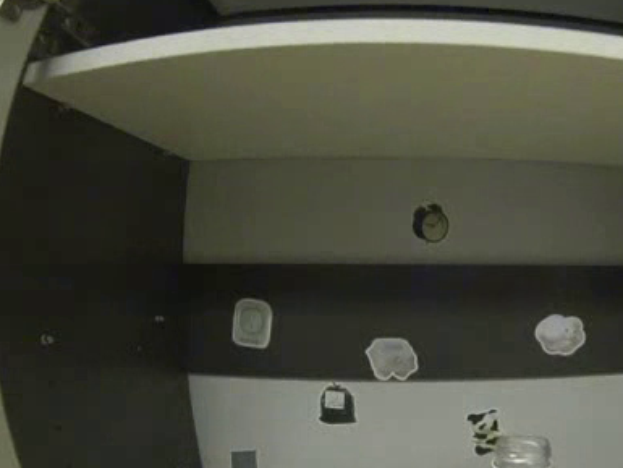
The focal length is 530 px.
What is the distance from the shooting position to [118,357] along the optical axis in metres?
0.38

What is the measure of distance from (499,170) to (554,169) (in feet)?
0.17

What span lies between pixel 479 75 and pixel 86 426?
13.64 inches

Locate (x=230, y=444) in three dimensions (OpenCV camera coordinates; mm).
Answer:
(-95, 226, 476)

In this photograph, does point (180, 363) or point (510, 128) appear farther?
point (180, 363)

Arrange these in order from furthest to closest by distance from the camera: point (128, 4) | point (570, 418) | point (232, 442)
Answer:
point (232, 442), point (570, 418), point (128, 4)

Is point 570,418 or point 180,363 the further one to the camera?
point 180,363

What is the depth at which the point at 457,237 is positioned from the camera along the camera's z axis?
445mm

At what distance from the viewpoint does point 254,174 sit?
49.6cm

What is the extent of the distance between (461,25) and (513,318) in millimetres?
309

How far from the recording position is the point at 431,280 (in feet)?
1.47

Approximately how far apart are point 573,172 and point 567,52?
0.26 meters

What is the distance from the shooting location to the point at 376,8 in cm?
48.3

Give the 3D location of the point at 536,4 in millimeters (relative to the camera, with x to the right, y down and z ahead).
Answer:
(189, -257, 418)

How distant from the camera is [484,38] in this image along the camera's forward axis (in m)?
0.22

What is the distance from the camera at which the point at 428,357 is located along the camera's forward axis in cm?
44.1

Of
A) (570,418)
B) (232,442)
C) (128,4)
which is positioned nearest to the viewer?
(128,4)

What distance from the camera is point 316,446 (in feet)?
1.50

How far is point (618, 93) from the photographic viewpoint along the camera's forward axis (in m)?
0.24

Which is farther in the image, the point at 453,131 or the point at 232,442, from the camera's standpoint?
the point at 232,442

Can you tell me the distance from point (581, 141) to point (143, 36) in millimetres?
358

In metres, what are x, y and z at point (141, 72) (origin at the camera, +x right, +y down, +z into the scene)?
(-0.103, -0.100, 0.269)

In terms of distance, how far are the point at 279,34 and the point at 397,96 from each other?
0.315 feet
